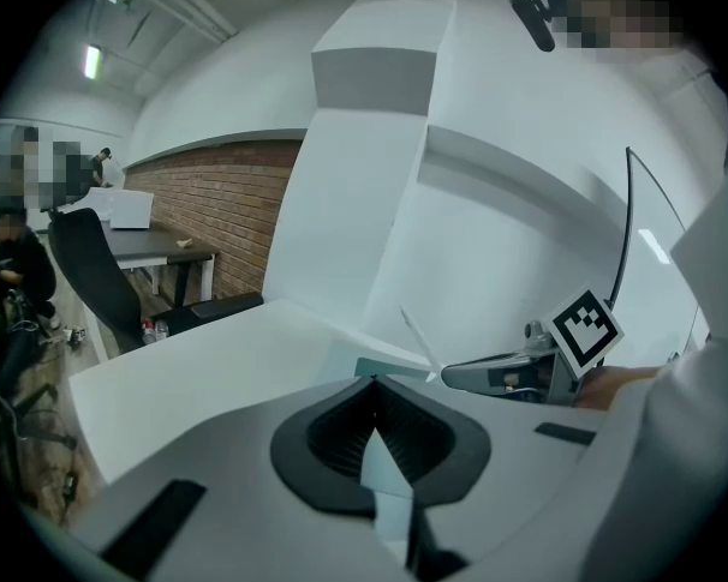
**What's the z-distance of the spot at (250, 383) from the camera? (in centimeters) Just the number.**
26.0

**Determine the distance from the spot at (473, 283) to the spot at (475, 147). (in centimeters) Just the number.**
49.8

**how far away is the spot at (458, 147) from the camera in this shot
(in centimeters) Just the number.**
49.3

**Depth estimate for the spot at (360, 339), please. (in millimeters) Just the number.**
534

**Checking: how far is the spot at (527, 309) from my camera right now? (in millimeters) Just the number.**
591

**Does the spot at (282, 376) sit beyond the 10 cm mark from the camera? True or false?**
true

